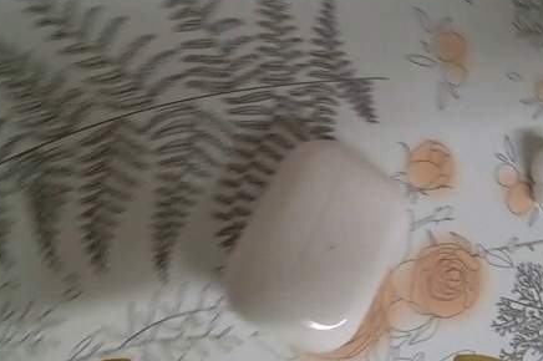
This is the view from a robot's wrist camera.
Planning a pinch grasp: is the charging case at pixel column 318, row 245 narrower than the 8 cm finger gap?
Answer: yes
